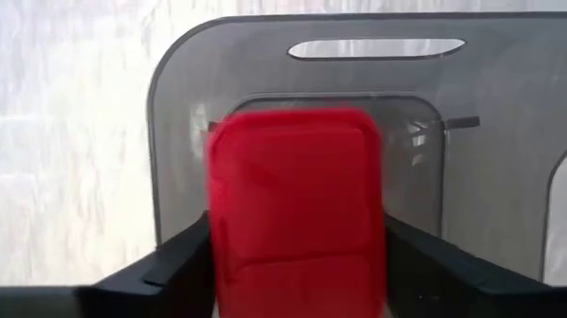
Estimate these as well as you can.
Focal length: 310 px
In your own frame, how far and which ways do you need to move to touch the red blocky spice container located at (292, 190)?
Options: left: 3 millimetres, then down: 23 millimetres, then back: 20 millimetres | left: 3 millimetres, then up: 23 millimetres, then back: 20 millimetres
left: 3 millimetres, then up: 23 millimetres, then back: 20 millimetres
